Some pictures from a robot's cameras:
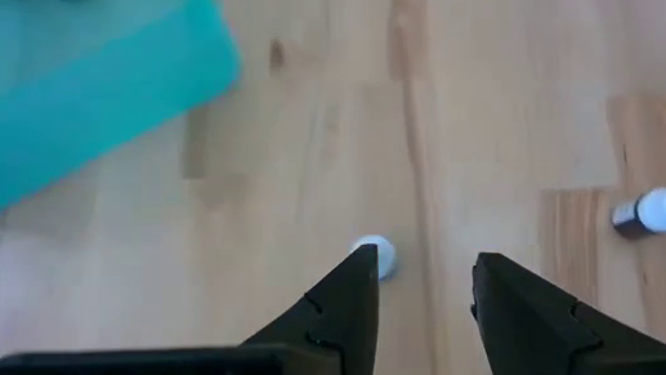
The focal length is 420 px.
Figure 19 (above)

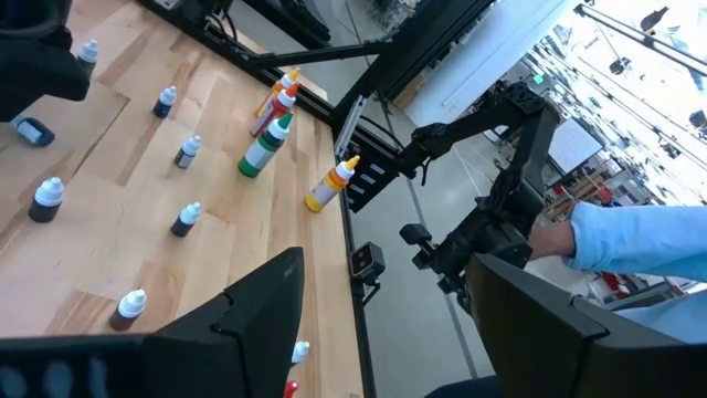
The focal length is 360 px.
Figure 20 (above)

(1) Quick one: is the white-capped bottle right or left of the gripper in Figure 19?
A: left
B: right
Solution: B
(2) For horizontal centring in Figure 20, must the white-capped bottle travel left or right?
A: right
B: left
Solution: A
